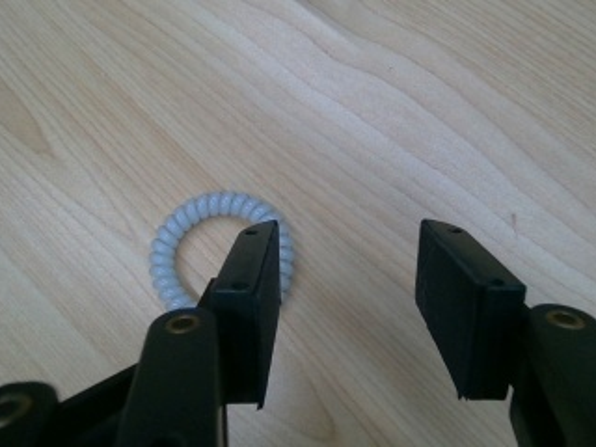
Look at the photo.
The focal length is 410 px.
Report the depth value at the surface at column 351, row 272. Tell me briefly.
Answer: Maybe 0.149m.
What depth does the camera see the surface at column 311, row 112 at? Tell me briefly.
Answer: Looks like 0.161m.
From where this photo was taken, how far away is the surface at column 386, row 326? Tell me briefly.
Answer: 0.145m or so.
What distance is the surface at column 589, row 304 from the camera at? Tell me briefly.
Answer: The surface at column 589, row 304 sits about 0.141m away.
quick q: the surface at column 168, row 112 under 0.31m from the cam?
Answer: Yes.
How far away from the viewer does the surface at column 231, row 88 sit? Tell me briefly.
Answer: About 0.166m.
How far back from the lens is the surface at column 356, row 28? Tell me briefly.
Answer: 0.167m or so.
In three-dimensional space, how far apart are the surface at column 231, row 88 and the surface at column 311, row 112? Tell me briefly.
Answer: The distance is about 0.034m.
